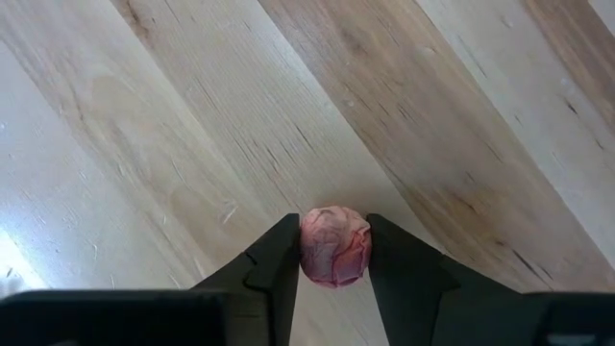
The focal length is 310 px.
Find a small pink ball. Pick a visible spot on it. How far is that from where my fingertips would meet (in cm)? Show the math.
Where the fingertips would meet: at (338, 230), depth: about 11.0 cm
Small pink ball: at (334, 246), depth: about 9.1 cm
Ahead = object depth - fingertip depth = 9.1 - 11.0 = -1.9 cm
Right of the fingertips: about -0.3 cm
Down from the fingertips: about 0.2 cm
Total distance = sqrt(ahead^2 + right^2 + down^2) = sqrt((-1.9)^2 + (-0.3)^2 + 0.2^2) = 1.9 cm
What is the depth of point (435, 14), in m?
0.10
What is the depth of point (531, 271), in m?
0.11
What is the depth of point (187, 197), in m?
0.11
